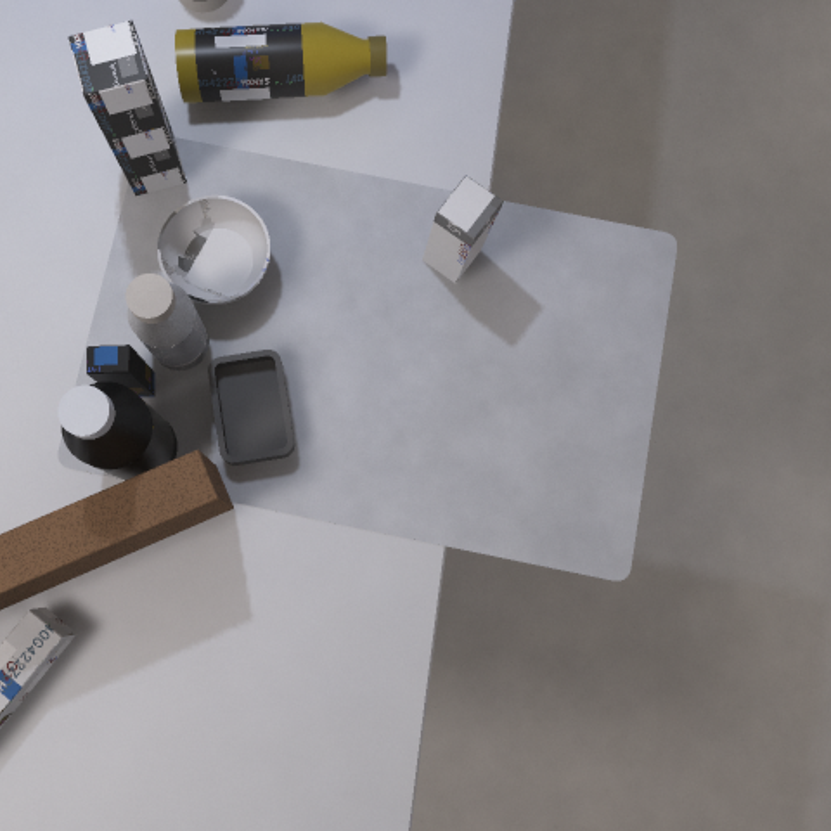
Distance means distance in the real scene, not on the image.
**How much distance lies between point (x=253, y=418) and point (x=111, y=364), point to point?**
12.2 centimetres

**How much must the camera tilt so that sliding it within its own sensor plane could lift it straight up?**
79 deg

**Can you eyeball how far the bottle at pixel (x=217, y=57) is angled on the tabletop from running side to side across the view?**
4 deg

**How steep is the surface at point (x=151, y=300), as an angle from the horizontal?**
0 deg

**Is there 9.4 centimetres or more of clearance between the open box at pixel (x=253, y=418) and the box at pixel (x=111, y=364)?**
no

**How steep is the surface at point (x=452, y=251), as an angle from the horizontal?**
90 deg

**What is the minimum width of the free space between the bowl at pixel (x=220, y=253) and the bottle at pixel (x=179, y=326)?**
0.5 centimetres

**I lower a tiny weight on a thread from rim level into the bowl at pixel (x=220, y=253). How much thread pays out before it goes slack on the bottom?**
2.7 centimetres

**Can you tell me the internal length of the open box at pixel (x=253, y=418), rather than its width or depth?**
7.1 centimetres

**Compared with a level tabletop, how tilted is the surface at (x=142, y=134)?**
90 deg

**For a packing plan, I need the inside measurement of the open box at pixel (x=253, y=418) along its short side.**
4.6 centimetres

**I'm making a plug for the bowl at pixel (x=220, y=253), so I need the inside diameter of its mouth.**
8.0 centimetres

